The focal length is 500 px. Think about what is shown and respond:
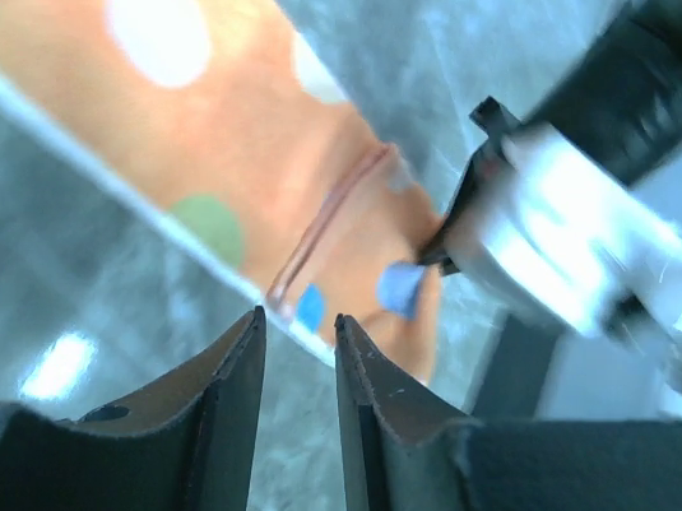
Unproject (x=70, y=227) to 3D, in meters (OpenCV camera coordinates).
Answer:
(-0.109, -0.011, 0.195)

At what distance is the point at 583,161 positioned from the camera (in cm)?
15.0

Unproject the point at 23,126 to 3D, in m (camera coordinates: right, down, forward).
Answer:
(-0.119, -0.049, 0.182)

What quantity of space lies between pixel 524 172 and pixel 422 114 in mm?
206

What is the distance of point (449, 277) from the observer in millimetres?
380

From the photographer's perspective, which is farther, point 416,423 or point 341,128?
point 341,128

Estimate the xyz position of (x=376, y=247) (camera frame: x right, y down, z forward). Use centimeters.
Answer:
(2.1, -0.4, 29.6)

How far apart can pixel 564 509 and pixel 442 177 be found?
13.75 inches

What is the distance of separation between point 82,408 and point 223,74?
0.16 m

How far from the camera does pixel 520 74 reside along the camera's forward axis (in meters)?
0.44

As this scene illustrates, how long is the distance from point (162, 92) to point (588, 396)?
567 mm

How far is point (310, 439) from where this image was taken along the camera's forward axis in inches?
11.47

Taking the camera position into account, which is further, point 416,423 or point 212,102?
point 212,102

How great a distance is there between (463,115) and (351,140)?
0.424ft

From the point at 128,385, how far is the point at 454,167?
0.27m

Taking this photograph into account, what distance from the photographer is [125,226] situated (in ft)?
0.69

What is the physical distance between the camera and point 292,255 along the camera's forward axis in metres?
0.26

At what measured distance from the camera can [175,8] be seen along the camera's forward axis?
21.9 cm

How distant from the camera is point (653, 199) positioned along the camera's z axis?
713 mm

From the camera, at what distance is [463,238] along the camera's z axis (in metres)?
0.17

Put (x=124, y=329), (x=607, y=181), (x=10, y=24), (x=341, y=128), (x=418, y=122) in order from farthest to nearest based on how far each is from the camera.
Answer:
1. (x=418, y=122)
2. (x=341, y=128)
3. (x=124, y=329)
4. (x=10, y=24)
5. (x=607, y=181)

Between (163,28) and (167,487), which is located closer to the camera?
(167,487)

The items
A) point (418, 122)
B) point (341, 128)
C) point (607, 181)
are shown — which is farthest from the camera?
point (418, 122)
